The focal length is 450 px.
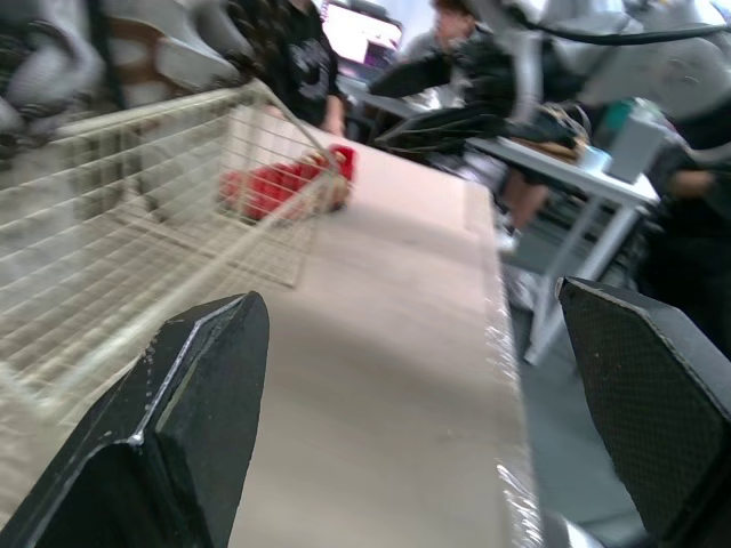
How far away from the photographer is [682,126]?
33.0cm

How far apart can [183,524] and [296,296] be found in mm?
303

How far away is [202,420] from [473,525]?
0.718 ft

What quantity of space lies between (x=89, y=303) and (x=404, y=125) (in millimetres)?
243

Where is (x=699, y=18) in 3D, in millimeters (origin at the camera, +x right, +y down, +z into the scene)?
(209, -160, 287)

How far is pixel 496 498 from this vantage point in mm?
253

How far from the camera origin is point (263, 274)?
14.52 inches

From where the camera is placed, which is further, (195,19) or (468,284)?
(468,284)

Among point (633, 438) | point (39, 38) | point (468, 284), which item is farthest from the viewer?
point (468, 284)

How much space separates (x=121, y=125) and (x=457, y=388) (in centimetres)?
26.1

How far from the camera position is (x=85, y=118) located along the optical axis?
24.3 centimetres

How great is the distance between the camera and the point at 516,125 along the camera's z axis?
0.319 m

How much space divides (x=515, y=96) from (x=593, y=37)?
2.35 inches

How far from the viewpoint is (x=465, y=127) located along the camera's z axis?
0.319m

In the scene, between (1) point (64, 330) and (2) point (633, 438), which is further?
(1) point (64, 330)

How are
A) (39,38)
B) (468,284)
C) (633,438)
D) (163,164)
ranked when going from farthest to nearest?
(468,284) → (163,164) → (39,38) → (633,438)

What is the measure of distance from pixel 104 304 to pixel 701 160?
0.438 m

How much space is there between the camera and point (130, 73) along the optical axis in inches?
9.33

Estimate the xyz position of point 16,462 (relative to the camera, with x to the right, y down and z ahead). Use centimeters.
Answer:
(-15.4, 8.4, 19.3)

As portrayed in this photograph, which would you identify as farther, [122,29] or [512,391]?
[512,391]

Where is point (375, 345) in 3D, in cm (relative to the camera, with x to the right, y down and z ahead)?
(0.4, 5.6, 33.8)

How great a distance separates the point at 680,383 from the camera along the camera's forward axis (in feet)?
0.208

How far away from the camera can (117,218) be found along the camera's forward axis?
365 mm
